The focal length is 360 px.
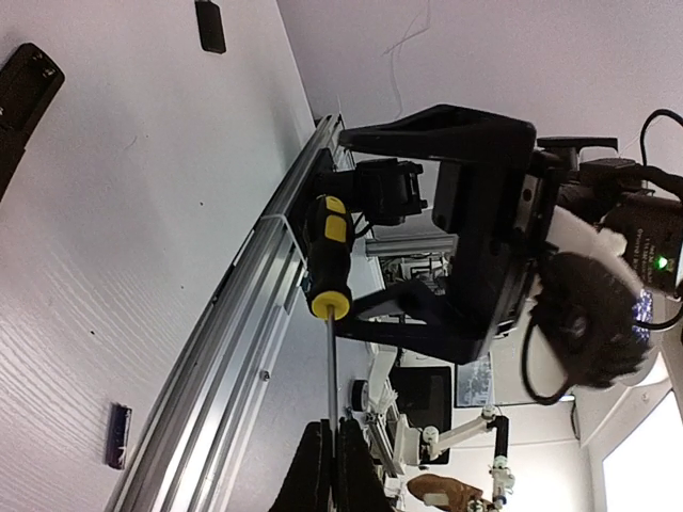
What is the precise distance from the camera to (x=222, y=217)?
33.2 centimetres

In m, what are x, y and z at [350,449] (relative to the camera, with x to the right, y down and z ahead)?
(0.004, 0.046, 0.075)

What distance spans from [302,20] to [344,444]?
610 millimetres

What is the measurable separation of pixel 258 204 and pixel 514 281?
0.30 meters

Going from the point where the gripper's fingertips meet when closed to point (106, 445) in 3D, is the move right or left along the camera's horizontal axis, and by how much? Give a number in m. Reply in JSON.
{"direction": "left", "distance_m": 0.144}

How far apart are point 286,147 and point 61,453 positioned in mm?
431

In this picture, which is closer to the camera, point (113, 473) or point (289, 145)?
point (113, 473)

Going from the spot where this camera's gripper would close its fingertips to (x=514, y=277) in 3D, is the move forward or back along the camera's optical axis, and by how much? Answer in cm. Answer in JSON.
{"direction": "forward", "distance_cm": 6.9}

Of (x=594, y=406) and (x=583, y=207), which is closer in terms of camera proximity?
(x=583, y=207)

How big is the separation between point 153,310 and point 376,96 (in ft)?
1.70

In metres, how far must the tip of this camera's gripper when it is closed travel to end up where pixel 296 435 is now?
0.36

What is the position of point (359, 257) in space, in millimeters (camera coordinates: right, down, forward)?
(55, 16, 744)

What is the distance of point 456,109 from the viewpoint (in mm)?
163

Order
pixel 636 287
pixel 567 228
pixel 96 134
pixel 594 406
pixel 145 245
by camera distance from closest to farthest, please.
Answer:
pixel 636 287
pixel 567 228
pixel 96 134
pixel 145 245
pixel 594 406

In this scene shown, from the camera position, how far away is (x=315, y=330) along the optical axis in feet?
1.63

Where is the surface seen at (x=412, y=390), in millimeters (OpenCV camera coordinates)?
(384, 674, 1621)

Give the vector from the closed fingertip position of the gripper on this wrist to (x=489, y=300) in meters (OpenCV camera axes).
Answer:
(0.079, -0.027, 0.077)

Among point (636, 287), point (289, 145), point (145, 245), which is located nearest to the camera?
point (636, 287)

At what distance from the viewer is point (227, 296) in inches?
12.91

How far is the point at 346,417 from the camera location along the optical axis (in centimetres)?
58.2

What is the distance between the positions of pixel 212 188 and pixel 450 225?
0.22 metres

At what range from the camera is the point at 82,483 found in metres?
0.15

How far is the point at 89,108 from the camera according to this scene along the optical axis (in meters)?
0.19

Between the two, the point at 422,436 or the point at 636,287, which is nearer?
the point at 636,287

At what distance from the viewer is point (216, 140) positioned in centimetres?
32.6

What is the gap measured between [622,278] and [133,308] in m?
0.27

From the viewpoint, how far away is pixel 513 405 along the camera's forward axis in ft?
14.47
